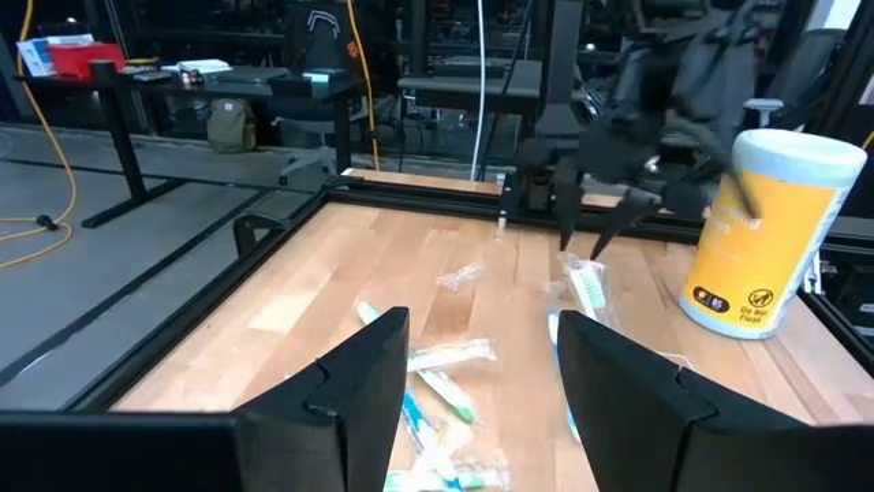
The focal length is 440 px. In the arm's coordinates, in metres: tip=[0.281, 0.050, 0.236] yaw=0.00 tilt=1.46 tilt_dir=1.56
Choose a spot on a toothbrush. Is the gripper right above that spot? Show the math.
Toothbrush: pixel (419, 425)
Spot straight below the gripper: below the image
Error right in the image: about -0.014 m
Error up in the image: about 0.183 m
Image right, in the arm's axes = (cos(yaw), sin(yaw)) = (cos(0.00), sin(0.00)) = (1.000, 0.000)
Image up, in the arm's axes = (-sin(yaw), cos(yaw)) = (0.000, 1.000)
Move = error right * image right + error up * image up = -0.014 * (1.000, 0.000) + 0.183 * (0.000, 1.000) = (-0.014, 0.183) m
Goal = tip + move = (0.281, 0.050) + (-0.014, 0.183) = (0.267, 0.233) m
Length of the move = sqrt((-0.014)^2 + 0.183^2) = 0.184 m
Lined up (within 0.02 m)? 0.184 >= 0.02, so no
